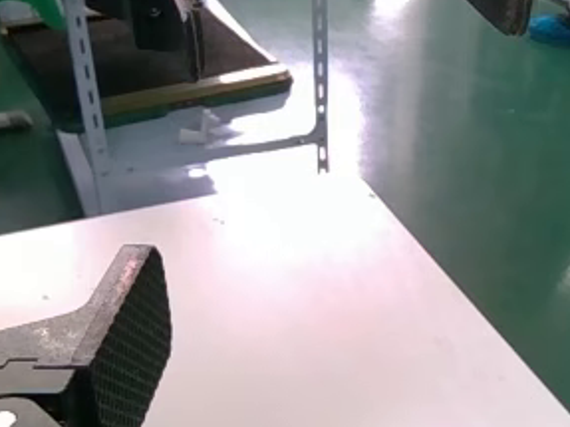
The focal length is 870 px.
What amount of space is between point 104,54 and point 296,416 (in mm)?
1342

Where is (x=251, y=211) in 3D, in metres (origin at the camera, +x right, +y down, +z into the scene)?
(-0.038, -0.002, 1.090)

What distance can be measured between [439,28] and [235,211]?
2422 millimetres

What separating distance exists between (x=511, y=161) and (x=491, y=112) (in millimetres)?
314

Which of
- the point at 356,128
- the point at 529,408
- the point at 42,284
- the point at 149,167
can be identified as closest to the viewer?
the point at 529,408

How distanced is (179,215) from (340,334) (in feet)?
0.96

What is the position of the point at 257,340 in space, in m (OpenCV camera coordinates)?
(-0.026, 0.129, 0.890)

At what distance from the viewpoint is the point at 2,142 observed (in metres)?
2.48

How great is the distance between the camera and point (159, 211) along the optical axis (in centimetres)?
109.7

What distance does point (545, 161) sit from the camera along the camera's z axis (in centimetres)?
245.7

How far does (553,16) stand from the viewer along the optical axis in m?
3.29

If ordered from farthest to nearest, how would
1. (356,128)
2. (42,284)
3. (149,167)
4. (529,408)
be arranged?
(356,128), (149,167), (42,284), (529,408)

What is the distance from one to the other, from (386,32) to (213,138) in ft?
5.57

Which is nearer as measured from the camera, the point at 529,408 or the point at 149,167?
the point at 529,408

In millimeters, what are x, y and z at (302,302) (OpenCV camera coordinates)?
(22, 97, 940)

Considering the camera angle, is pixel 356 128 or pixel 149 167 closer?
pixel 149 167

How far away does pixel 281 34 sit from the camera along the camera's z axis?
3186 mm

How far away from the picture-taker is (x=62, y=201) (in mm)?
2212

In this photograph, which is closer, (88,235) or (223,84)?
(88,235)

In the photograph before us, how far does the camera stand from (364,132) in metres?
2.62

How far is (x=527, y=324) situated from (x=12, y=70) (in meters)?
1.81

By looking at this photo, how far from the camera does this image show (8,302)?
0.95 m

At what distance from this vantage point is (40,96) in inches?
71.61
